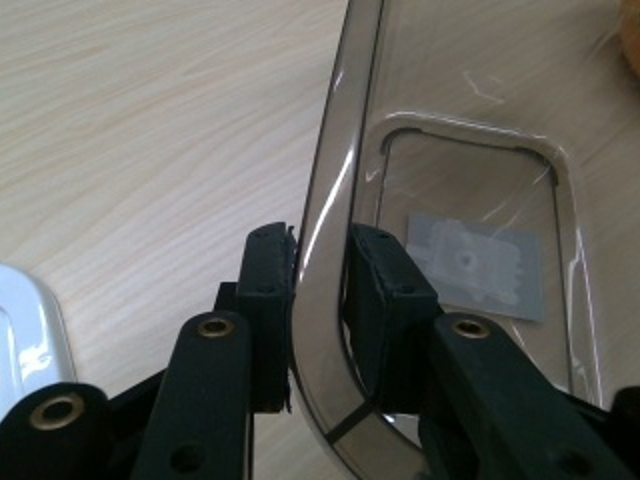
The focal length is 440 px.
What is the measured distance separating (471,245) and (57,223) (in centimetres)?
22.9

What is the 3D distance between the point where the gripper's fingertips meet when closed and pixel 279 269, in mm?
27

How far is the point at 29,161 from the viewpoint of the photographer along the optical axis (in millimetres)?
246

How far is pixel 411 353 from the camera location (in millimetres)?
79

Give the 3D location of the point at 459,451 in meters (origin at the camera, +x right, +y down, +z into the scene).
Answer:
(0.020, 0.031, 0.066)

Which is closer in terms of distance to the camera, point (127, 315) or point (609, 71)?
point (127, 315)

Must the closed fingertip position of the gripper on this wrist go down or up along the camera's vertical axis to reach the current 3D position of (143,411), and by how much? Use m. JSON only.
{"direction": "down", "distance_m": 0.019}

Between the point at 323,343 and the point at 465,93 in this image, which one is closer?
the point at 323,343

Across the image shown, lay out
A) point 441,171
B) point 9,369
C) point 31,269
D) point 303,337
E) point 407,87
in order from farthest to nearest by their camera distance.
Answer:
point 407,87
point 441,171
point 31,269
point 9,369
point 303,337

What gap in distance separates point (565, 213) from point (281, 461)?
20.7cm

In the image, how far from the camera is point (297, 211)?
0.25 metres

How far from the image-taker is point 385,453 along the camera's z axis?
0.08 meters

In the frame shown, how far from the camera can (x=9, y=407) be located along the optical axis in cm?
18.1

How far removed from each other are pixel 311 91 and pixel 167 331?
7.10 inches

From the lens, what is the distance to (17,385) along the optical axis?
0.606ft

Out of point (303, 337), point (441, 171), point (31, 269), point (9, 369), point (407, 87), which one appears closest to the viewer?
point (303, 337)

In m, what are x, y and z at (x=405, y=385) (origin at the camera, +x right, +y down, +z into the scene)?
(0.015, 0.026, 0.080)

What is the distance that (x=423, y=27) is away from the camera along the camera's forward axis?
1.084 ft

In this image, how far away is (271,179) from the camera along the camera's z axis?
255 millimetres

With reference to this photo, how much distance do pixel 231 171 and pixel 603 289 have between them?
8.38 inches

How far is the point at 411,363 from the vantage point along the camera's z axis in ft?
0.26

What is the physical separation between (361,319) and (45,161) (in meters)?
0.24

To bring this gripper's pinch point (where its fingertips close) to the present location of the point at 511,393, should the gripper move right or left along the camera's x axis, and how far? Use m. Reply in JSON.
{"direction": "right", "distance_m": 0.026}

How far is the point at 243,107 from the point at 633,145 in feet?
0.82

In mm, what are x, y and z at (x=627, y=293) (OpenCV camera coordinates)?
(160, 28, 242)

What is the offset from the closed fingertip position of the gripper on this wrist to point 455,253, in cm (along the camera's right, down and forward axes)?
(7.2, -0.1, 12.7)

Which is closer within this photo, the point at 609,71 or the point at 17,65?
the point at 17,65
